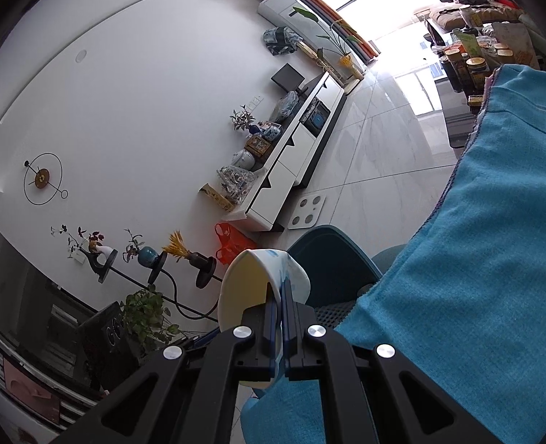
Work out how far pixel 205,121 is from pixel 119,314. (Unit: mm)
1904mm.

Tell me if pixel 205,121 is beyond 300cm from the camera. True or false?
False.

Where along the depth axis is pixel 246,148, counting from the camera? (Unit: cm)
184.5cm.

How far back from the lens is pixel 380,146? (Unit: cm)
138.8cm.

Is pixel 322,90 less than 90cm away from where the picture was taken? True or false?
False.

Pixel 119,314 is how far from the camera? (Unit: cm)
17.9cm.

